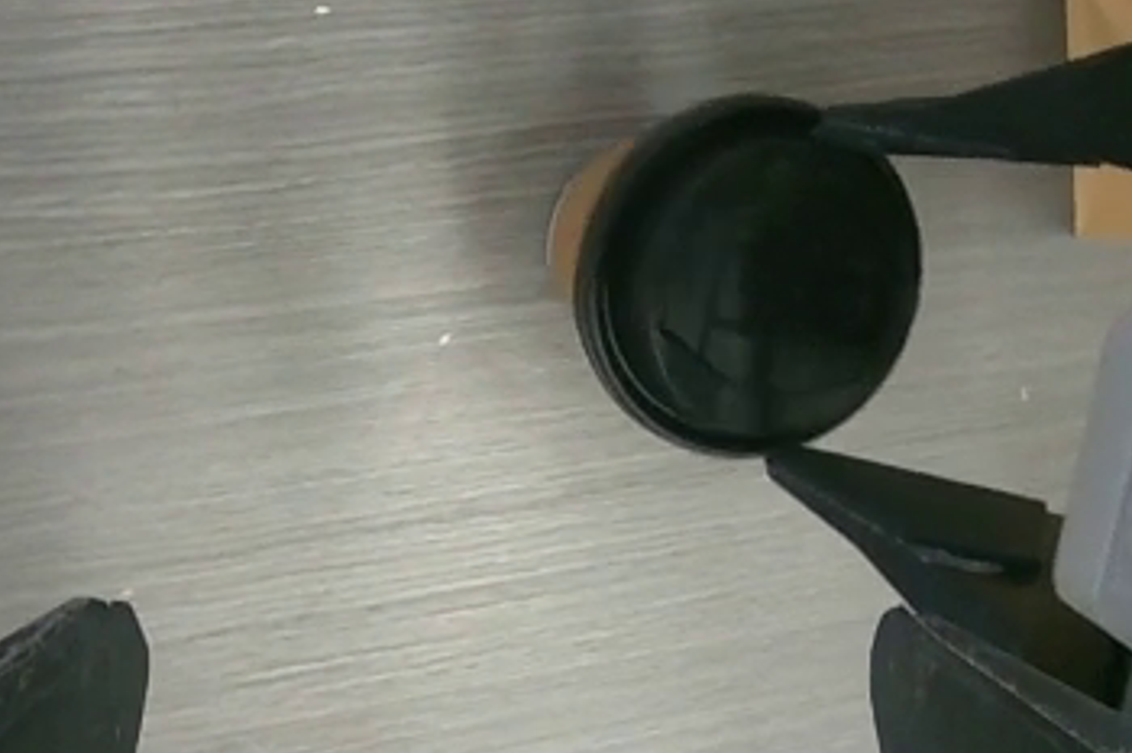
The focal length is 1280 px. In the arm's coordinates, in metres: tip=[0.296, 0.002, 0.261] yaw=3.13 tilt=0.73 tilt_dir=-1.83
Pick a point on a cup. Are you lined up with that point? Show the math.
Cup: pixel (735, 250)
Spot straight below the gripper: (343, 389)
Error right in the picture ~ 0.085 m
Error up in the picture ~ 0.042 m
Picture right, in the arm's axes = (cos(yaw), sin(yaw)) = (cos(3.13), sin(3.13)) = (-1.000, 0.012)
Picture up, in the arm's axes = (-sin(yaw), cos(yaw)) = (-0.012, -1.000)
Move = error right * picture right + error up * picture up = 0.085 * (-1.000, 0.012) + 0.042 * (-0.012, -1.000) = (-0.086, -0.041) m
New position = tip + move = (0.296, 0.002) + (-0.086, -0.041) = (0.210, -0.039) m
Length of the move = sqrt((-0.086)**2 + (-0.041)**2) = 0.095 m
Lined up (within 0.02 m)? 0.095 >= 0.02, so no
